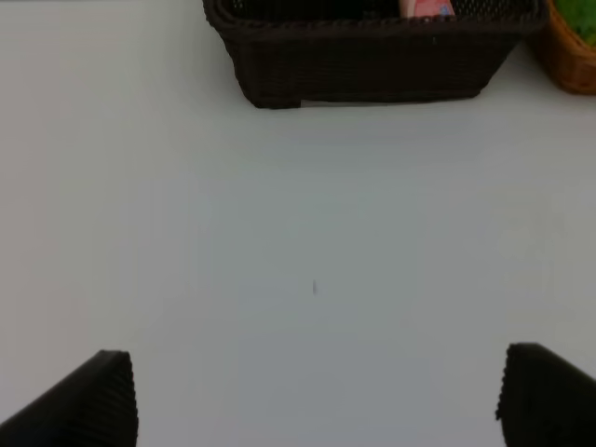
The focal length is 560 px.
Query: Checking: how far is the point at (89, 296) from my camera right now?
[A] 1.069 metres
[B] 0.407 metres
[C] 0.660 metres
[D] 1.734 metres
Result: [B] 0.407 metres
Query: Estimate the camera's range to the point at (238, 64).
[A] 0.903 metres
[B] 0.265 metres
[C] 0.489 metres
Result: [C] 0.489 metres
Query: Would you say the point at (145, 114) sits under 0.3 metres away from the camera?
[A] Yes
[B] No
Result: [B] No
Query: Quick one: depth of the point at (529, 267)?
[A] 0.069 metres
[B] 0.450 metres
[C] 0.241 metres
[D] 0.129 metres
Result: [B] 0.450 metres
